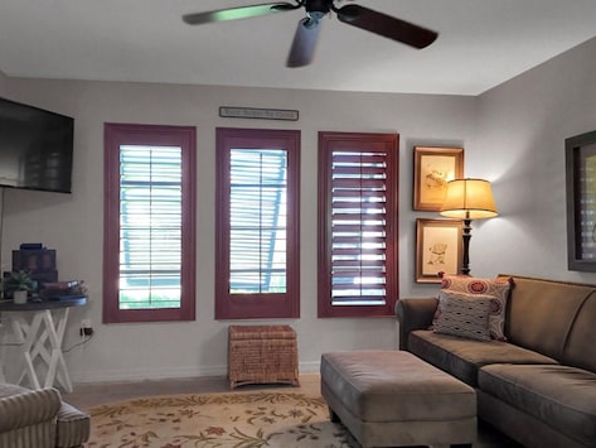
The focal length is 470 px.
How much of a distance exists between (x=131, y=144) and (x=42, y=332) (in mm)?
1718

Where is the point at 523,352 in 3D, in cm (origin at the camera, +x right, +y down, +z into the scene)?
(144, 83, 313)

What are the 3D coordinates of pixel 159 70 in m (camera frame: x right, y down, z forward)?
(-1.12, -1.25, 3.70)

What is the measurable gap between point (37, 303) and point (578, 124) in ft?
13.2

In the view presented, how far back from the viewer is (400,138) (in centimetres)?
448

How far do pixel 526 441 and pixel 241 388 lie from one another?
6.70 feet

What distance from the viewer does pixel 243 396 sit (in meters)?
3.52

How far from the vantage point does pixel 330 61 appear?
3.64 meters

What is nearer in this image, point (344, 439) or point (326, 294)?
point (344, 439)

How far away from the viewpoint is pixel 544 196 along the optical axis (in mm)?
3752

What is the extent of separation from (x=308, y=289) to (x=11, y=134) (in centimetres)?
269

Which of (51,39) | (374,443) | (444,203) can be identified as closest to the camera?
(374,443)

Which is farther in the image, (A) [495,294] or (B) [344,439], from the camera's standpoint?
(A) [495,294]

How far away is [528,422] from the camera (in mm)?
2479

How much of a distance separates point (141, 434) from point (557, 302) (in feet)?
9.26

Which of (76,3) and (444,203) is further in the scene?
(444,203)

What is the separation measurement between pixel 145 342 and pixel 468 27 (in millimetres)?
3422

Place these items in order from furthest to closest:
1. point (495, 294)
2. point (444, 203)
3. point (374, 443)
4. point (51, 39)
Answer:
point (444, 203) > point (495, 294) > point (51, 39) > point (374, 443)

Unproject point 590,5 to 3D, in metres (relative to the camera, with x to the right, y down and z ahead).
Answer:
(1.69, -1.27, 2.87)

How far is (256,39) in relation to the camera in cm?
321

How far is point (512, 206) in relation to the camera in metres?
4.14

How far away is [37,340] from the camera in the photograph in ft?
11.9

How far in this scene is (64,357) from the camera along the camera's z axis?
12.4ft
